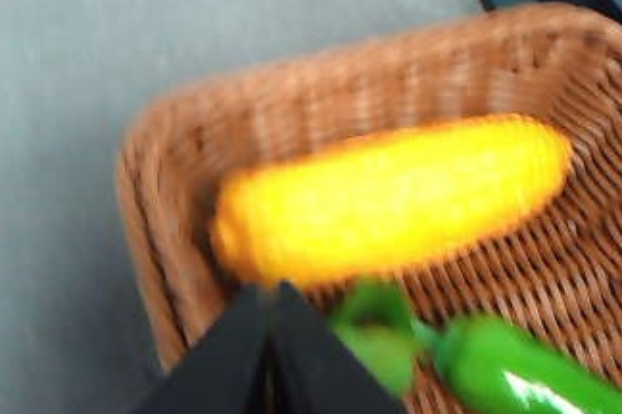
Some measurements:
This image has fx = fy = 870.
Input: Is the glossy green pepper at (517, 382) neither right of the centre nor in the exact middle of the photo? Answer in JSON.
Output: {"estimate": "no"}
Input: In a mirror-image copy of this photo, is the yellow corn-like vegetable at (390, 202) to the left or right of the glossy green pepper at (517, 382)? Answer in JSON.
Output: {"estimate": "right"}
